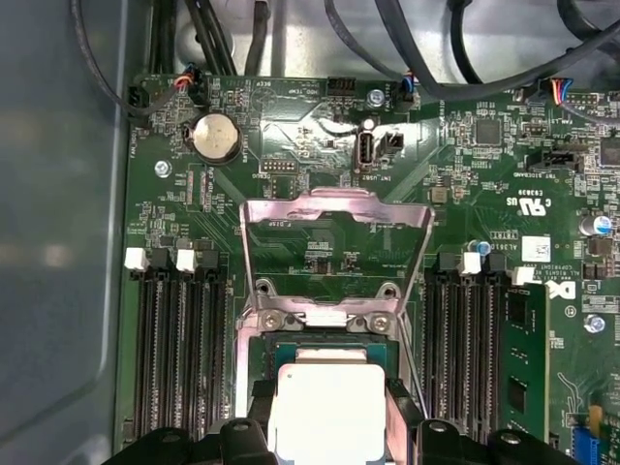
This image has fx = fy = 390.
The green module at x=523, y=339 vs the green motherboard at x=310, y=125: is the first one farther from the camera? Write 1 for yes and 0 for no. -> 0
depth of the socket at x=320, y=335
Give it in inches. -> The depth of the socket at x=320, y=335 is 6.4 inches.
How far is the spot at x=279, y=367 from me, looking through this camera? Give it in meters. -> In camera coordinates, the spot at x=279, y=367 has a depth of 0.156 meters.
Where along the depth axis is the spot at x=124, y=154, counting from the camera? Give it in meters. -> The distance from the camera to the spot at x=124, y=154 is 0.170 meters.
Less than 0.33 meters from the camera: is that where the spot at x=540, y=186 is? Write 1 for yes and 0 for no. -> 1
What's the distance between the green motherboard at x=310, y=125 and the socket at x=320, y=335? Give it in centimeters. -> The real-world distance between the green motherboard at x=310, y=125 and the socket at x=320, y=335 is approximately 9.3 centimeters.
